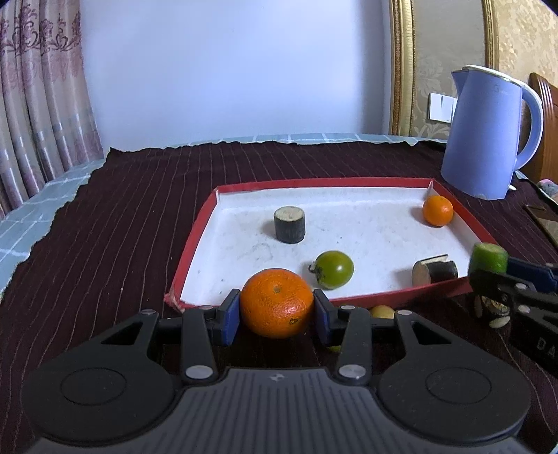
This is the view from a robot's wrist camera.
Q: i need the depth for the red tray at (195, 233)
(in centimeters) Leave out the unit.
A: 25.8
Q: i need the depth for the blue kettle at (488, 133)
(in centimeters) Leave out the unit.
A: 29.9
Q: i need the depth for the green tomato at (333, 270)
(in centimeters) Leave out the unit.
A: 21.1
Q: i need the depth for the point at (301, 196)
(in centimeters) Leave out the unit.
A: 33.8
Q: i need the depth for the point at (303, 173)
(in centimeters) Leave out the unit.
A: 43.3
